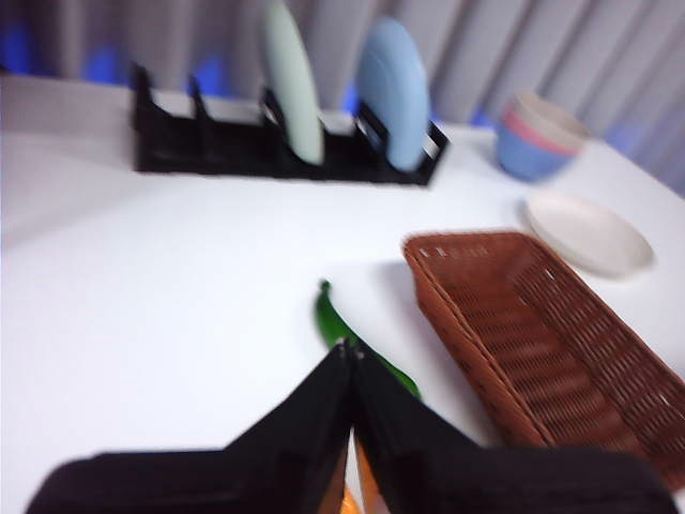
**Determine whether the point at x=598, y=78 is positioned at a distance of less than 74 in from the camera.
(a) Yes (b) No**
a

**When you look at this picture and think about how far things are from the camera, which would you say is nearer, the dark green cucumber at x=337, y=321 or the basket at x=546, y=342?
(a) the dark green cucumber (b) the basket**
a

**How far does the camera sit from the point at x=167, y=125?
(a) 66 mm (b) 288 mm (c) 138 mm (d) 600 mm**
d

